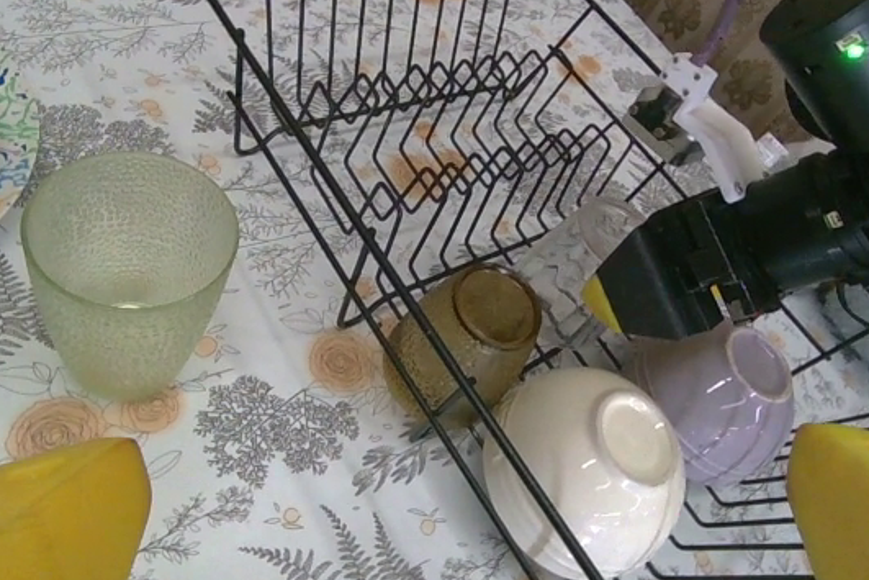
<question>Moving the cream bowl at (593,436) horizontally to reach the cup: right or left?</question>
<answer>left</answer>
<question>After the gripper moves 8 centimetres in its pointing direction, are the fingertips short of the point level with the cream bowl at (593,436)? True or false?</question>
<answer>True</answer>
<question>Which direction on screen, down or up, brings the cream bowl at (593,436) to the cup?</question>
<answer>up</answer>
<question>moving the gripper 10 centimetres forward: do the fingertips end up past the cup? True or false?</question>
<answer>False</answer>
